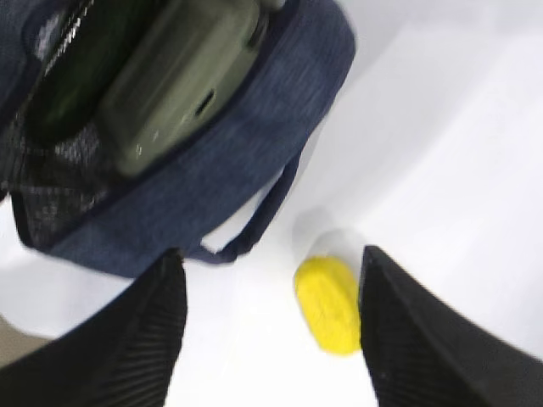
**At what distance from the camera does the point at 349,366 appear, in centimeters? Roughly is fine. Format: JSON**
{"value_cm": 28}

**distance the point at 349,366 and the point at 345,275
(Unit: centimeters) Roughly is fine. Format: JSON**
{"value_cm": 6}

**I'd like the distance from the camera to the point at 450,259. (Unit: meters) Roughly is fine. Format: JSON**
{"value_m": 0.26}

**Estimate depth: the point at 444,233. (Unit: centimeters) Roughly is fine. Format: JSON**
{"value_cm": 26}

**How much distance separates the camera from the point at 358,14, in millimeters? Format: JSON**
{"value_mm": 291}

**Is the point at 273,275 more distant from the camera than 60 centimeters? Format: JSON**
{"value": false}

